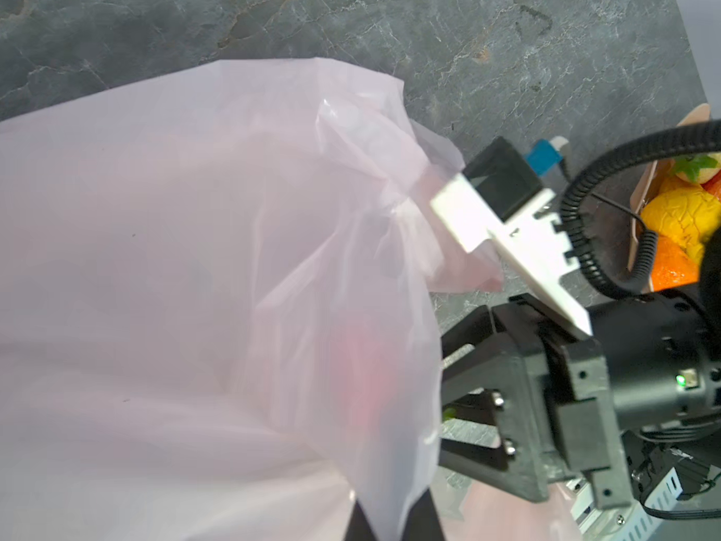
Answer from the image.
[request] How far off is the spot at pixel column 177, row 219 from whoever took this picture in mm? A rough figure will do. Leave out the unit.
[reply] 257
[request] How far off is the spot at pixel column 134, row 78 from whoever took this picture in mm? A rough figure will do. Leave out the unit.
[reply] 254
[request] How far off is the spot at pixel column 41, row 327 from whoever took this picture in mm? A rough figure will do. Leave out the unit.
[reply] 233
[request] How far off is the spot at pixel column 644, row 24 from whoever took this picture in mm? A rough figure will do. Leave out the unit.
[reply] 388
